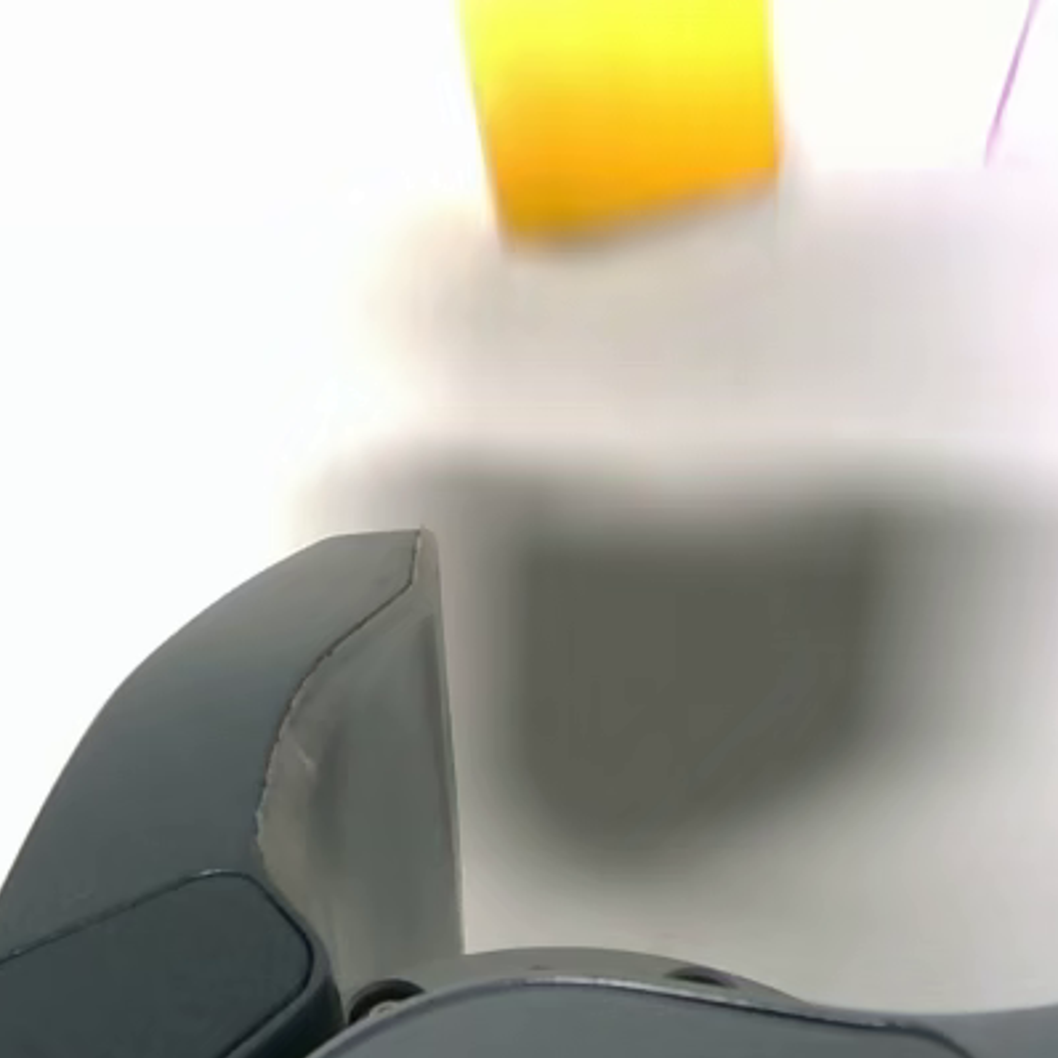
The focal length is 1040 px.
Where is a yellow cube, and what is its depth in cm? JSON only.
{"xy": [626, 110], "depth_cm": 17.6}
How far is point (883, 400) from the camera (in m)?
0.199
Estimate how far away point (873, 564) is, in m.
0.214
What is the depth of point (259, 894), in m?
0.072
